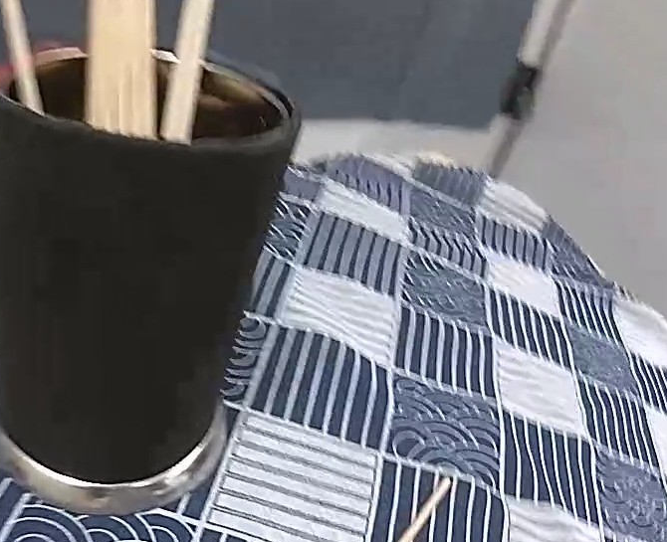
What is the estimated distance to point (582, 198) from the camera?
87.9 cm

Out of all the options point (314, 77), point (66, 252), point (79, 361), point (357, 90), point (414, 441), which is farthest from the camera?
point (357, 90)

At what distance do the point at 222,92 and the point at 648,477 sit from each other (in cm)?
36.8

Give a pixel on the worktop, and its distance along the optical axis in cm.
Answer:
[573,381], 43.6 cm

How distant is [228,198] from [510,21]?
723 mm

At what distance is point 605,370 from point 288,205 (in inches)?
11.47

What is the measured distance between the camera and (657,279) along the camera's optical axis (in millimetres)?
808

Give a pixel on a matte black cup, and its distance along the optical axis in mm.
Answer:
(125, 301), 181 mm

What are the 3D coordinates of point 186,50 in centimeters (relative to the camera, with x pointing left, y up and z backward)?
(5.4, 9.0, -22.9)

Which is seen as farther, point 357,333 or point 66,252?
point 357,333

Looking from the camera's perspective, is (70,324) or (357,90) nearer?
(70,324)

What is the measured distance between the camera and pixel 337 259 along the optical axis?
45.6 centimetres

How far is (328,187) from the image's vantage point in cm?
54.2

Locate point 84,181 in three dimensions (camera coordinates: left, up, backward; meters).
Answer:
(0.066, 0.026, -0.156)

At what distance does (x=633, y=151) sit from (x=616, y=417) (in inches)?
20.90

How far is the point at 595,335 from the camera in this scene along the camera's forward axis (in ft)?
1.670

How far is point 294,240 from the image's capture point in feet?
1.498

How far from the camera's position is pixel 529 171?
3.072ft

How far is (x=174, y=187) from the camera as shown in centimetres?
16.3
